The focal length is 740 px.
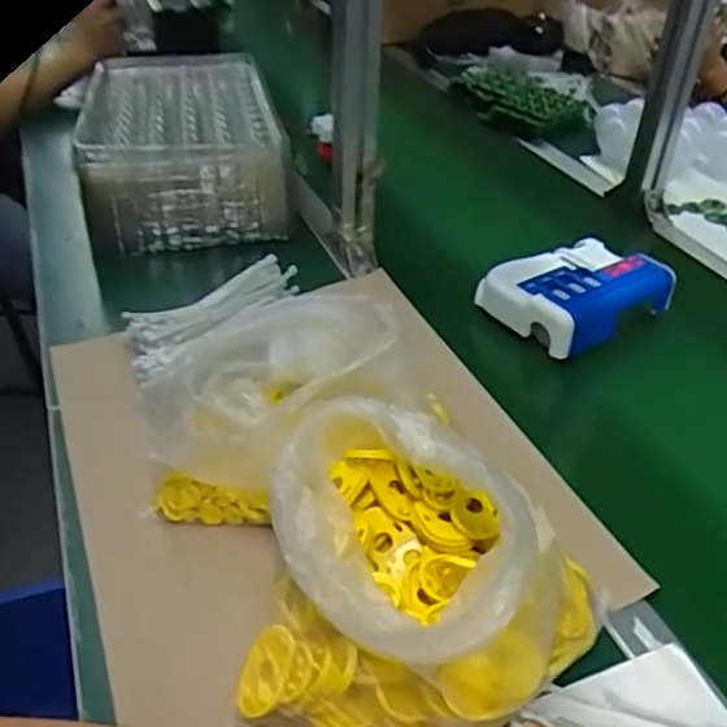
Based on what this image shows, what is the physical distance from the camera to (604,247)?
0.85 meters

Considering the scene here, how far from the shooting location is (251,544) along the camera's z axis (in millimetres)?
567

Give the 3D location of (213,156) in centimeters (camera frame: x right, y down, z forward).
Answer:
(-16.8, -23.2, 82.4)

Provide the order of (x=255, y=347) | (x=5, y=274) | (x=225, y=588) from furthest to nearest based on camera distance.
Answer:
(x=5, y=274)
(x=255, y=347)
(x=225, y=588)

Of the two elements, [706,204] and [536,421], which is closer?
[536,421]

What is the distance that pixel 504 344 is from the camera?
82.9 centimetres

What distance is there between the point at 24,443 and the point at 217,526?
100.8 cm

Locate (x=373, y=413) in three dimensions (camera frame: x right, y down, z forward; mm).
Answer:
(7, 36, 538)

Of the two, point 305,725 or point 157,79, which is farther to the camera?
point 157,79

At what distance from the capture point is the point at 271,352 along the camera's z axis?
0.63m

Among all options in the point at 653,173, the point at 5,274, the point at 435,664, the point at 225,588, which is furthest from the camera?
the point at 5,274

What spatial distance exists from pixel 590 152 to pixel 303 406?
0.93 metres

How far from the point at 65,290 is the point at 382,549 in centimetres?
61.0

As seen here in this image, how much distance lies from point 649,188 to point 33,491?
3.929 ft

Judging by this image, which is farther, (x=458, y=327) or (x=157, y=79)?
(x=157, y=79)

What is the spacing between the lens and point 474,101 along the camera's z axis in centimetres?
138.5

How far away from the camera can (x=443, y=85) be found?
4.680ft

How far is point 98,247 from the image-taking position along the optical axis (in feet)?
2.86

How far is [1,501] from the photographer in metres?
1.41

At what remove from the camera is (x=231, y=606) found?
56.5cm

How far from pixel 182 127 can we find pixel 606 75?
108.4 centimetres

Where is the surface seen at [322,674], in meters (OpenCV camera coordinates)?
(-0.024, 0.185, 0.437)

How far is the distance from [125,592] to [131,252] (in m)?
0.43
